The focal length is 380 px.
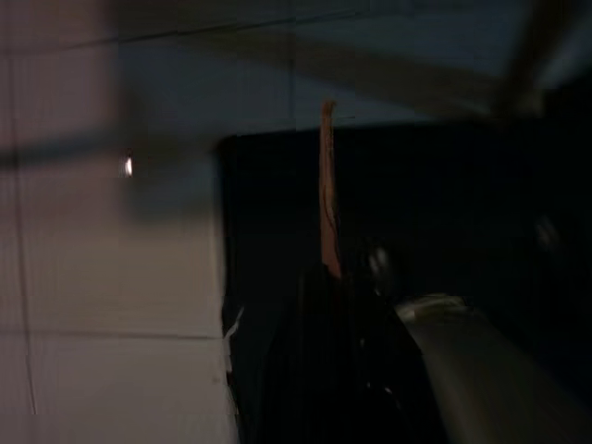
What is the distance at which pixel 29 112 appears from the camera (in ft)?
2.591

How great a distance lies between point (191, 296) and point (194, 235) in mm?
117

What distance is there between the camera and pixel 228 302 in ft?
2.299

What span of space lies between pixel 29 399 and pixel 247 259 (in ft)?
1.878

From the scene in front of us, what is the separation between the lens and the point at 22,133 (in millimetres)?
789

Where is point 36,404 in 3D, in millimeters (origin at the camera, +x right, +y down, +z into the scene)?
(-557, 390, 780)

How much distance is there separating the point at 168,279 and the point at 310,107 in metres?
0.421

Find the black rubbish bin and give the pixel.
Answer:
(435,204)

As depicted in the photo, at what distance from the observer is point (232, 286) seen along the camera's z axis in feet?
2.293

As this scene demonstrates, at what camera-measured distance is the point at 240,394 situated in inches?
27.52

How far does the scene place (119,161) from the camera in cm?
74.6

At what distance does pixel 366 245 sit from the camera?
2.161 feet

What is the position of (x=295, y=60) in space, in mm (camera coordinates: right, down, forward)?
(-9, -291, 683)

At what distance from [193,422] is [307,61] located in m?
0.713

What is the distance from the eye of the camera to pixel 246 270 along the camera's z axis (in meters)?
0.694
